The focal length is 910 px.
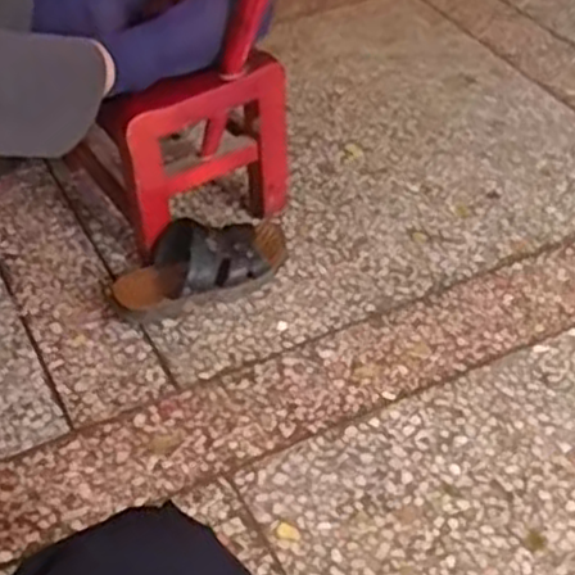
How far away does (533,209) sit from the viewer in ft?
4.642

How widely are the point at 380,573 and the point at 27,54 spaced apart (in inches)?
26.80

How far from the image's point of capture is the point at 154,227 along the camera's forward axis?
4.202 feet

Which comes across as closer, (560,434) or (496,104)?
(560,434)

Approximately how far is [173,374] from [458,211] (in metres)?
0.523

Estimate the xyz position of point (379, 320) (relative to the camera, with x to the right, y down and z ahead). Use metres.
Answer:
(0.124, 0.046, 1.249)

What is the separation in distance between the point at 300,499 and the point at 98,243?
1.739ft

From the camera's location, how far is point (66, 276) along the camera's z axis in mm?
1293

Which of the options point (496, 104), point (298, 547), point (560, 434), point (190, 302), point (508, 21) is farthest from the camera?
point (508, 21)

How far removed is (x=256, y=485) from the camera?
3.449 ft

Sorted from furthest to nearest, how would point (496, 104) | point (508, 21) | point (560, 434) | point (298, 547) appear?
point (508, 21)
point (496, 104)
point (560, 434)
point (298, 547)

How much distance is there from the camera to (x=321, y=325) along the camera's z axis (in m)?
1.240

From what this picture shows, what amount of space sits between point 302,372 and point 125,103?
407 mm

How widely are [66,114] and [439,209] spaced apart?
61.6 centimetres

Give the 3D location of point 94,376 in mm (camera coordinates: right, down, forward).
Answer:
(-251, 116, 1162)

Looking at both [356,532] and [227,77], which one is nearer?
[356,532]

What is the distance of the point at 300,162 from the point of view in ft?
4.881

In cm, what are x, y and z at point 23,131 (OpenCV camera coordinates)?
(-29.7, -17.5, 101.3)

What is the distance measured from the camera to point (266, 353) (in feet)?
3.934

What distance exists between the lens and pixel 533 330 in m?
1.241

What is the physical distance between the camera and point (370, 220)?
1.402 metres

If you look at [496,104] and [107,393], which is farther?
[496,104]

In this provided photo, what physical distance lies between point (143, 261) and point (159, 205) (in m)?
0.085
